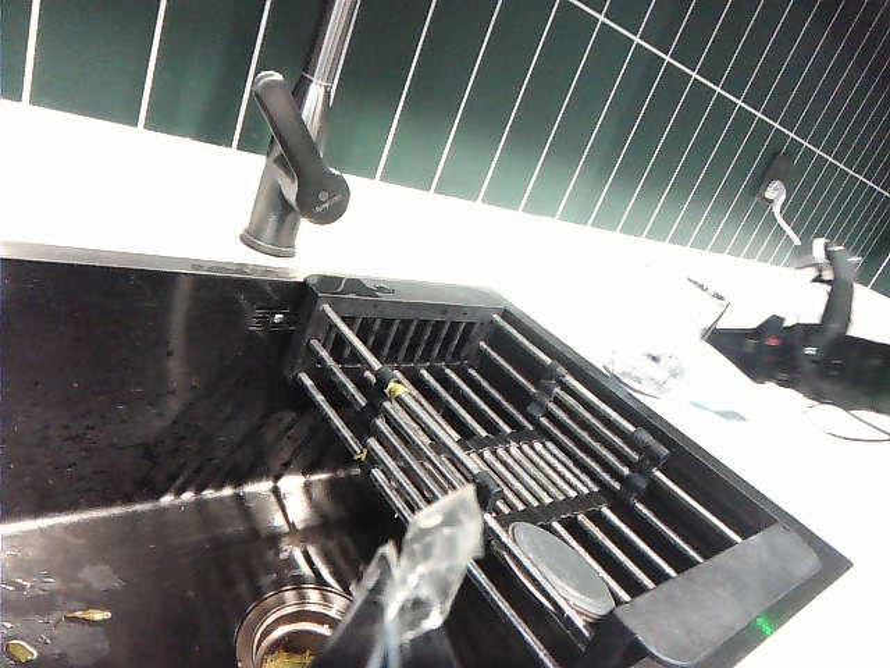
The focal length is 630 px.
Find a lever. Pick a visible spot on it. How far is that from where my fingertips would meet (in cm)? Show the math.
Where the fingertips would meet: pixel (395, 588), depth ~ 9.5 cm
Lever: pixel (323, 191), depth ~ 45.7 cm
Ahead = object depth - fingertip depth = 45.7 - 9.5 = 36.2 cm
Right of the fingertips ~ -8.7 cm
Down from the fingertips ~ -14.2 cm
Distance = sqrt(ahead**2 + right**2 + down**2) = sqrt(36.2**2 + (-8.7)**2 + (-14.2)**2) = 39.8 cm
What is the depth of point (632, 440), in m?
0.51
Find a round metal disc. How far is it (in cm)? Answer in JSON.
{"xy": [563, 567], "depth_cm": 40.0}
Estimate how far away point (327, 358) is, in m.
0.48
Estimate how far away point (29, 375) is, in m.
0.40
